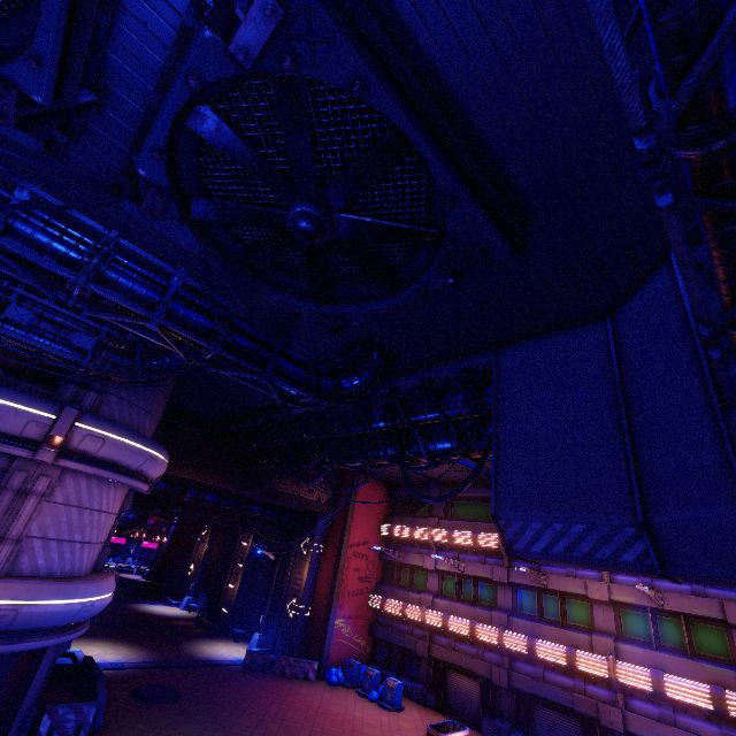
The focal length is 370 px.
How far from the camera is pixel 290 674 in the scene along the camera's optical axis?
21641 mm

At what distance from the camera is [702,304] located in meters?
3.70

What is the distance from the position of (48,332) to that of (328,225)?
851 cm

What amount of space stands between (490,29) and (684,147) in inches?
134

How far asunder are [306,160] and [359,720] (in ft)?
76.7

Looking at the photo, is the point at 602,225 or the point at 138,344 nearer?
the point at 602,225

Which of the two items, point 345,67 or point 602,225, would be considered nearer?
point 345,67

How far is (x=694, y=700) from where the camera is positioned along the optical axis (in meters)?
14.1

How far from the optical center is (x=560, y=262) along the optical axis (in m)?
7.52

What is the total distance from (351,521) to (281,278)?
22271 millimetres

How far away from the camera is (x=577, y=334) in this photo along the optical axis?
9.01 m

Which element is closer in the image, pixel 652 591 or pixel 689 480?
pixel 689 480

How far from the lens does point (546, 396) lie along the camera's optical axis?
887 cm

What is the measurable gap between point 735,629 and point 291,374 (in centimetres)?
2034

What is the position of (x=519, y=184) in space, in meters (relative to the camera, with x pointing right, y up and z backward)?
(2.56, 3.10, -6.22)

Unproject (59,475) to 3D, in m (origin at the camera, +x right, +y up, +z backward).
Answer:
(-9.66, -3.36, -11.52)

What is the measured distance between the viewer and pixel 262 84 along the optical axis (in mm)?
4977

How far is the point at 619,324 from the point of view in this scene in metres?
8.19

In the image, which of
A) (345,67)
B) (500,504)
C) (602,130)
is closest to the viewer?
(345,67)

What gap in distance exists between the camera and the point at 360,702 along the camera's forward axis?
19.9m

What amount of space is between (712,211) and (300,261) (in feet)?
21.5

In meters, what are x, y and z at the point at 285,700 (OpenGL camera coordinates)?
(-4.08, -16.51, -18.25)

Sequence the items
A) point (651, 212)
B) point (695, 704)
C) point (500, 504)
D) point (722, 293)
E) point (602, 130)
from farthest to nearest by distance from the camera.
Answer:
point (695, 704), point (500, 504), point (651, 212), point (602, 130), point (722, 293)
